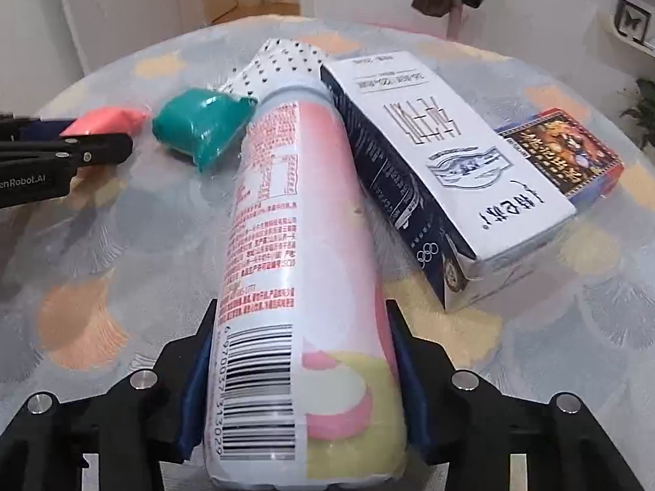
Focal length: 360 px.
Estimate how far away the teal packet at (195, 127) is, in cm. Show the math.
Real size ≈ 3.8 cm
Opposite edges: (178, 152), (221, 93)
Size in pixels = √((221 − 178)² + (152 − 93)²) = 73 px
Distance from the camera = focal length × real size / size in pixels = 360 × 3.8 / 73 = 18.7 cm
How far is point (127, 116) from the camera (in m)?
0.199
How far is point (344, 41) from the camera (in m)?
0.279
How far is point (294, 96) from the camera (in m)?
0.153
